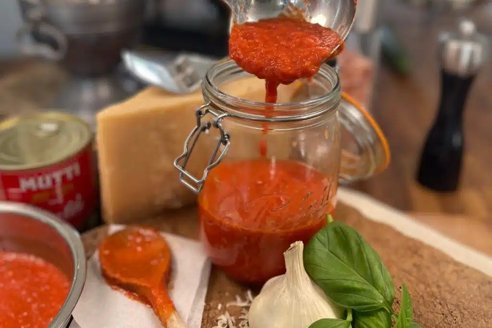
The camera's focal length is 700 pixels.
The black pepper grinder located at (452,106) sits 28.4 inches from the camera.
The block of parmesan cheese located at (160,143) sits 23.3 inches from the camera.
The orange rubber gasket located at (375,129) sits 22.4 inches from the camera.
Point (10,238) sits 22.5 inches from the camera.
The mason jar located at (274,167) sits 21.9 inches from the camera.
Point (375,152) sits 23.1 inches from the camera.
